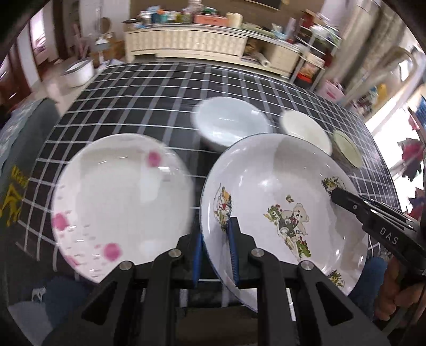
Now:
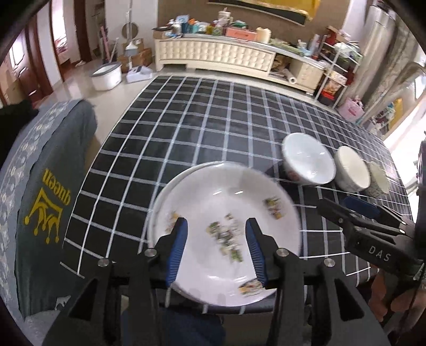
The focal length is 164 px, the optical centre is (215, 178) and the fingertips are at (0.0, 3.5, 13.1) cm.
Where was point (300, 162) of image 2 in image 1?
[226, 129]
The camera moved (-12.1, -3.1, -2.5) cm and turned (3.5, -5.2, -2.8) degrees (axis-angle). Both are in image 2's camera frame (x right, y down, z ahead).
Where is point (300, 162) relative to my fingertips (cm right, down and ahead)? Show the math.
In image 1: (226, 129)
Lens distortion: too large to triangulate
Depth ≈ 29.4 cm
Right of the camera ≈ 17.0 cm
Down from the camera ≈ -3.2 cm
From the fingertips = (right, down, depth) - fingertips = (17.0, -3.2, 29.4) - (0.0, 3.5, 13.1) = (17.0, -6.7, 16.3) cm
Would closing now pinch that exact spot? no
